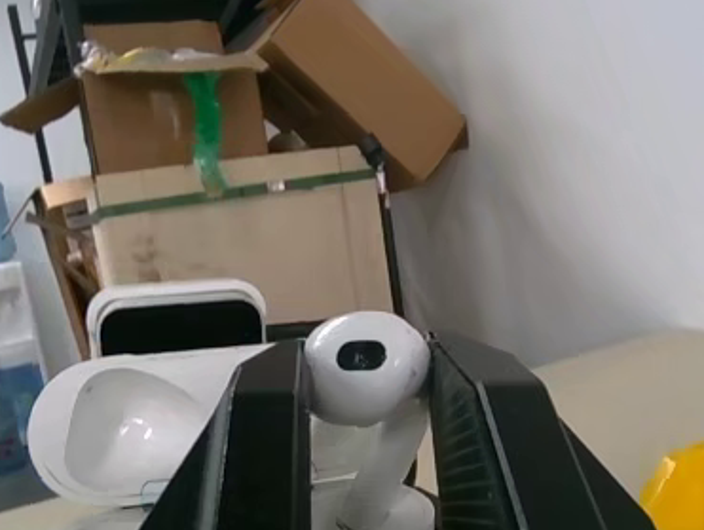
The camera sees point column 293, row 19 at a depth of 100.3 cm.
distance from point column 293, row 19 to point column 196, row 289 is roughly 86.6 cm
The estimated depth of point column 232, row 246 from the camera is 98.9 cm.
